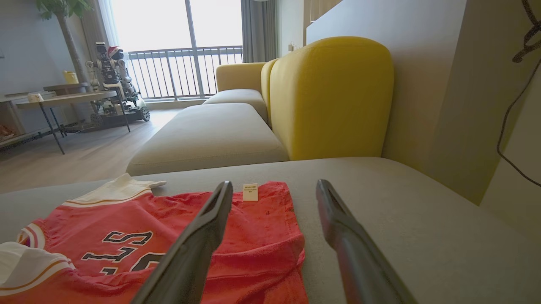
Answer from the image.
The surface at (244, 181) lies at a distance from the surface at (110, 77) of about 285.1 cm.
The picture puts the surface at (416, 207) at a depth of 33.9 cm.
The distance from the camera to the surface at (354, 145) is 67.1 cm.
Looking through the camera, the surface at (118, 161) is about 155.5 cm away.
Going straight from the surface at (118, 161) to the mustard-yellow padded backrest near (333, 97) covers 163.6 cm.
